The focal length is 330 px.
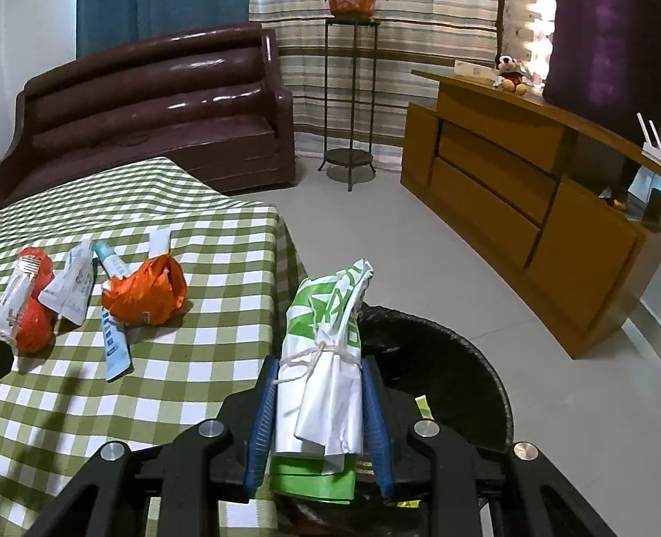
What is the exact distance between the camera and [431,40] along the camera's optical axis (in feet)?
5.061

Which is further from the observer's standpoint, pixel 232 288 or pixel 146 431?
pixel 232 288

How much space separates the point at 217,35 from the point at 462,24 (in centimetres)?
149.3

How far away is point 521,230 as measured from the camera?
1.042 meters

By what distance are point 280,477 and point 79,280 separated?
24.2 cm

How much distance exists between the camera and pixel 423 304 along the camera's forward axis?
1.099 metres

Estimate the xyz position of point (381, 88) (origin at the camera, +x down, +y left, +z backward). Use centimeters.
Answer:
(-106.4, -30.5, -173.4)

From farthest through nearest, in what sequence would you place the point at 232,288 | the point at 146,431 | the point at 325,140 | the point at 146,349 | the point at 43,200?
the point at 325,140, the point at 43,200, the point at 232,288, the point at 146,349, the point at 146,431

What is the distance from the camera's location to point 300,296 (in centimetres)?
13.0

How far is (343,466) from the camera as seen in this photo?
8.9cm

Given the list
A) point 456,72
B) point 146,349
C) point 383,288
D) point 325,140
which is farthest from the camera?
point 325,140

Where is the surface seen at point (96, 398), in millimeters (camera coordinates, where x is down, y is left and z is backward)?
(78, 144, -154)

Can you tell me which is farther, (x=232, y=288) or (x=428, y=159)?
(x=428, y=159)

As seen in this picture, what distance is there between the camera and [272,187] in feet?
5.979

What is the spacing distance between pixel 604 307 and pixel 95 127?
2.629 meters

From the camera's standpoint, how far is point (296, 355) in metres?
0.108

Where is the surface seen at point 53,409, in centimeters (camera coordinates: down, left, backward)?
(8.8, 17.8, -14.2)

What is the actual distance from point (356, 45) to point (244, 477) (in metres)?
1.897

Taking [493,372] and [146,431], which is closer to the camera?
[146,431]

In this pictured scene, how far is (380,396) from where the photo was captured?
9.3cm

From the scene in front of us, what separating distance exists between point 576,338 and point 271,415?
1142 millimetres

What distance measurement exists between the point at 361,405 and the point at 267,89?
1965 millimetres

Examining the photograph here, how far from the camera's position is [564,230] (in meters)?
0.847
